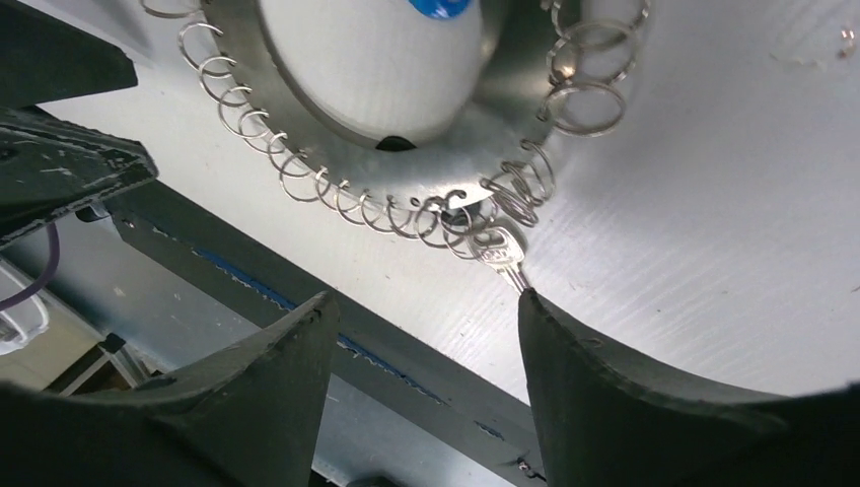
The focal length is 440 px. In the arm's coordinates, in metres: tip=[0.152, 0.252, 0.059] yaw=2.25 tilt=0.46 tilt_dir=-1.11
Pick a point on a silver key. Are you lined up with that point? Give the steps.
Silver key: pixel (501, 255)
Going straight down, the gripper lands at: (469, 217)
Offset right in the picture ~ 0.016 m
Offset up in the picture ~ -0.015 m
Picture right, in the arm's axes = (cos(yaw), sin(yaw)) = (cos(2.25), sin(2.25)) = (-0.628, 0.778)
Picture up, in the arm's axes = (-sin(yaw), cos(yaw)) = (-0.778, -0.628)
Move = offset right * picture right + offset up * picture up = 0.016 * (-0.628, 0.778) + (-0.015) * (-0.778, -0.628) = (0.002, 0.022) m
New position = tip + move = (0.152, 0.252) + (0.002, 0.022) = (0.154, 0.274) m
Length of the move = sqrt(0.002**2 + 0.022**2) = 0.022 m
Lined up (within 0.02 m)? 0.022 >= 0.02, so no
